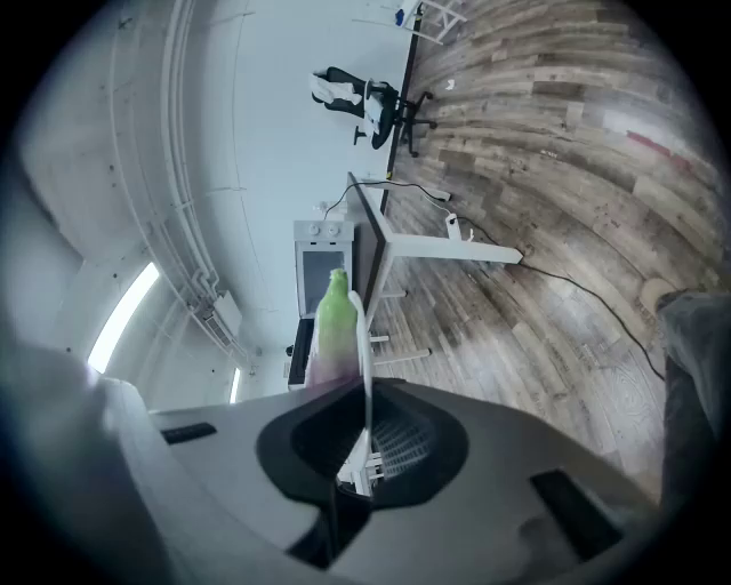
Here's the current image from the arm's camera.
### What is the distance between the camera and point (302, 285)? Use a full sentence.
The distance from the camera to point (302, 285) comes out to 70.1 centimetres.

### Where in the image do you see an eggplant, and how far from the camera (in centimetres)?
(332, 326), 11.8 centimetres

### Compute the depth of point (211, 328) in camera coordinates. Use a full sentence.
Point (211, 328) has a depth from the camera of 240.9 centimetres.

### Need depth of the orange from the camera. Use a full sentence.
No orange in view, so I can't say.

